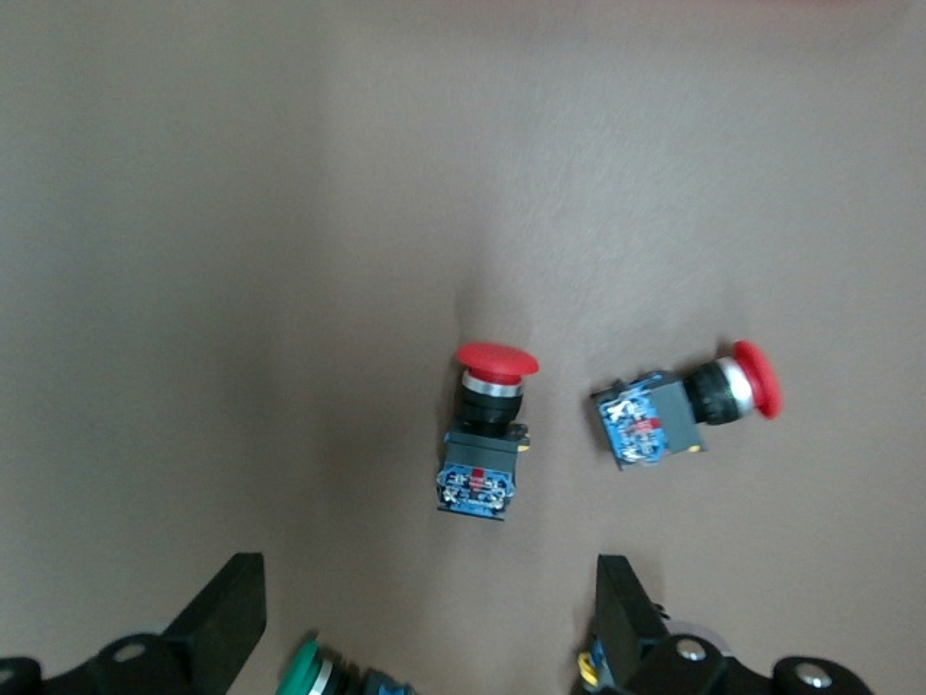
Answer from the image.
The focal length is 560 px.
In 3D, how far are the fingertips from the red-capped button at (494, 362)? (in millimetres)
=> Around 101 millimetres.
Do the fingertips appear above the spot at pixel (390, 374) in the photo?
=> No.
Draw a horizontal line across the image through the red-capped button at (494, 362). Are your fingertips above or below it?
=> Below.
